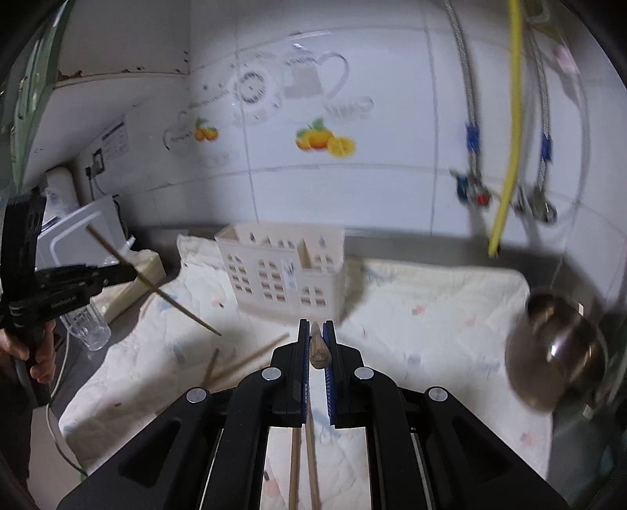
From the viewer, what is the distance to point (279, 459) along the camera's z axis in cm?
19.6

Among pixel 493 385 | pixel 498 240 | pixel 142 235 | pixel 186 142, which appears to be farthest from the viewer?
pixel 142 235

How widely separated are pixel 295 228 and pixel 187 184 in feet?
1.03

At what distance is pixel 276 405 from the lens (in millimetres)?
64

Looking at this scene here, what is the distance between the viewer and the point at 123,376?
0.28 metres

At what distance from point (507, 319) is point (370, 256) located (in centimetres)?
28.3

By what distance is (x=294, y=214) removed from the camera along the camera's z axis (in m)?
0.44

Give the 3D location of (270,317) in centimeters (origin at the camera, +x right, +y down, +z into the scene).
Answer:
(-6.9, 8.5, 39.0)

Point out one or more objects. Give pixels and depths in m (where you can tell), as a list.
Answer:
- white appliance (78, 235)
- clear glass (88, 325)
- steel pot (556, 353)
- holder (282, 270): 0.327 m

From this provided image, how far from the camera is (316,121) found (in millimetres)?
340

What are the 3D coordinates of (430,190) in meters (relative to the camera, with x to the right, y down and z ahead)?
(0.191, -0.123, 0.345)

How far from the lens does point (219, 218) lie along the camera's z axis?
0.50 m

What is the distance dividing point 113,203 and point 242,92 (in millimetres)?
466

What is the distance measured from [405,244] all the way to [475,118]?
23.8 centimetres

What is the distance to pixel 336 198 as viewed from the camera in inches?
15.86

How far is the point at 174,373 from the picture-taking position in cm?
29.7

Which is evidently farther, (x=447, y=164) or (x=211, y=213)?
(x=211, y=213)

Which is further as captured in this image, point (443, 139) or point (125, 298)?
point (125, 298)
